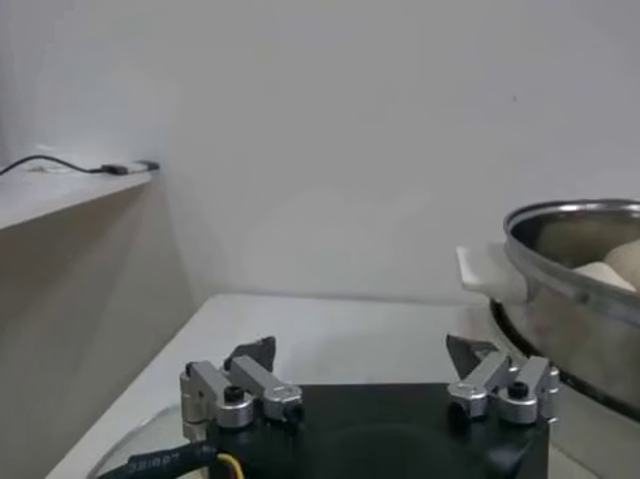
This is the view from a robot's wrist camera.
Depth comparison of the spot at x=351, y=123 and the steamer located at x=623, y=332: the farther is the spot at x=351, y=123.
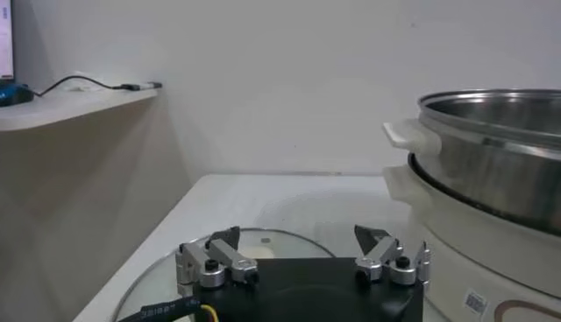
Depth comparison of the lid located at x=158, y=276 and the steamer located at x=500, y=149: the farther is the lid.
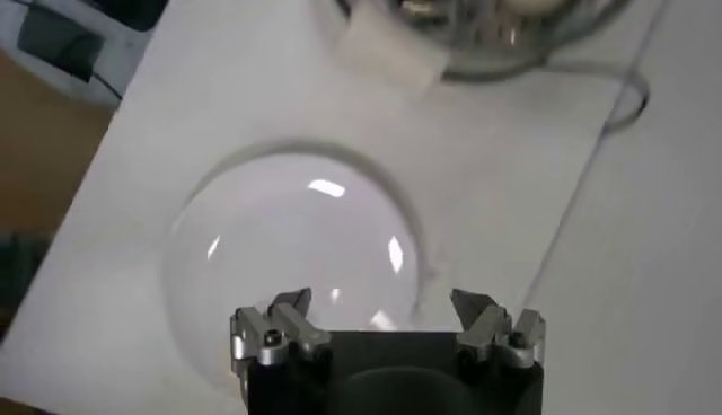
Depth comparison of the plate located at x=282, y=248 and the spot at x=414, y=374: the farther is the plate located at x=282, y=248.
